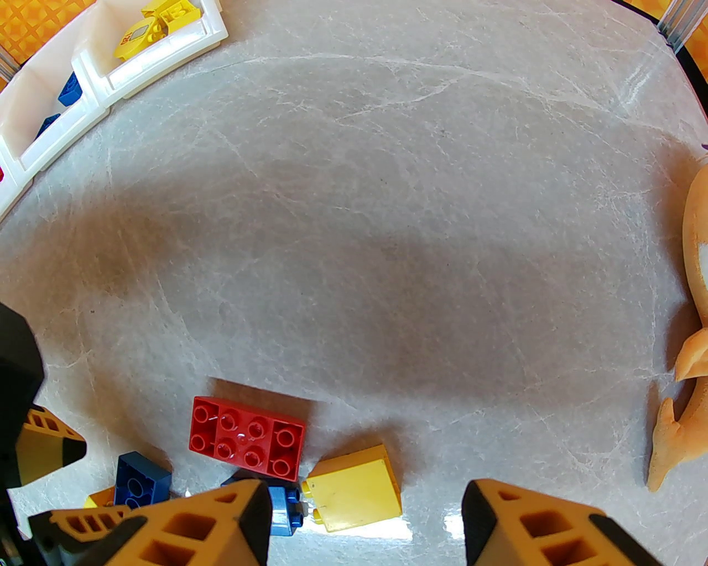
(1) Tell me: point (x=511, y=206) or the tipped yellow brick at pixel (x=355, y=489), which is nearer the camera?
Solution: The tipped yellow brick at pixel (x=355, y=489)
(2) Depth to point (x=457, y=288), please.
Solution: 203 millimeters
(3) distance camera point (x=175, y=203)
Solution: 224 millimeters
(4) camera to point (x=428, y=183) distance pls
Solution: 214 millimeters
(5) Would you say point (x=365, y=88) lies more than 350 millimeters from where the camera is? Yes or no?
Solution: No
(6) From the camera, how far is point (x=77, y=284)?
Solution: 221 millimeters
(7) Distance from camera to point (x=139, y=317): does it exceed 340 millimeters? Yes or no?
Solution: No
